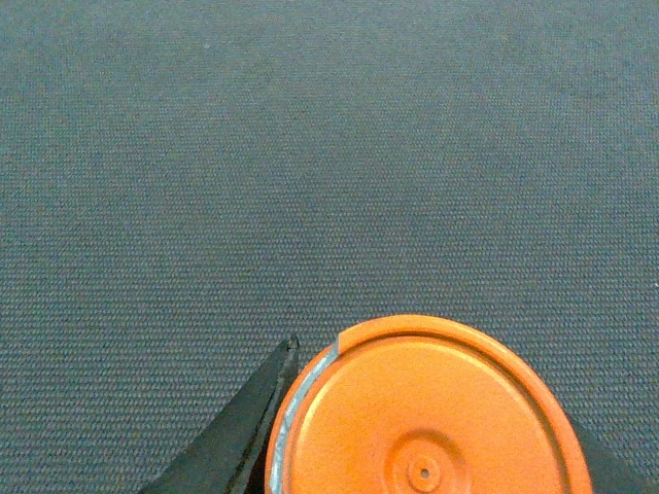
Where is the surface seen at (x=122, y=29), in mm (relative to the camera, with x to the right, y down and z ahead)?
(-129, -136, 245)

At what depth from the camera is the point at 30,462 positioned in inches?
5.03

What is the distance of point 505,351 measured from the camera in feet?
0.226

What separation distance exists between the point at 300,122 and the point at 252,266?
82 millimetres

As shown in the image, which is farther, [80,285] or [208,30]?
[208,30]

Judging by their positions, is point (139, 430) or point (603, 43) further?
point (603, 43)

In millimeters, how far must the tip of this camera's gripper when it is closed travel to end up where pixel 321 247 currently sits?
72

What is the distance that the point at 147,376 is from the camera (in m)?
0.141

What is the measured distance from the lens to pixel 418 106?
0.688 ft

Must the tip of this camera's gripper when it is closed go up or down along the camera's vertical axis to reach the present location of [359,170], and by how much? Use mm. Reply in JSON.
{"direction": "up", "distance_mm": 62}

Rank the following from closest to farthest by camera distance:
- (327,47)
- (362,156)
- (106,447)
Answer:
(106,447), (362,156), (327,47)

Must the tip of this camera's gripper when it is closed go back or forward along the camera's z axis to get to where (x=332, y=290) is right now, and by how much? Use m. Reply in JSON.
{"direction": "forward", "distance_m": 0.055}

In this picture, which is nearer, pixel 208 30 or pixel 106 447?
pixel 106 447

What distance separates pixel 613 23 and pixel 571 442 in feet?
0.930

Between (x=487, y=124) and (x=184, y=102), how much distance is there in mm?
153

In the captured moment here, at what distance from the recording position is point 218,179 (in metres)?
0.184

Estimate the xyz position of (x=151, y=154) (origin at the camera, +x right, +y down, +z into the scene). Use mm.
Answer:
(-87, -48, 192)

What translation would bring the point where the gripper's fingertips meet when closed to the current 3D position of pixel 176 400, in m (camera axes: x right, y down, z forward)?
(-0.062, 0.025, 0.036)

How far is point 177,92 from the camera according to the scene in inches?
8.47

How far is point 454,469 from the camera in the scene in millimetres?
61

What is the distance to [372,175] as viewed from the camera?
18.5 cm

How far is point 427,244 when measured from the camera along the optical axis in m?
0.167

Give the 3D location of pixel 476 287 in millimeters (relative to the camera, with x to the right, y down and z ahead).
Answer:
(53, 12, 157)

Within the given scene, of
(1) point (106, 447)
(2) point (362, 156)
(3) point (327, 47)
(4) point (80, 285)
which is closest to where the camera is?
(1) point (106, 447)

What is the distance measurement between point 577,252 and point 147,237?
174 millimetres
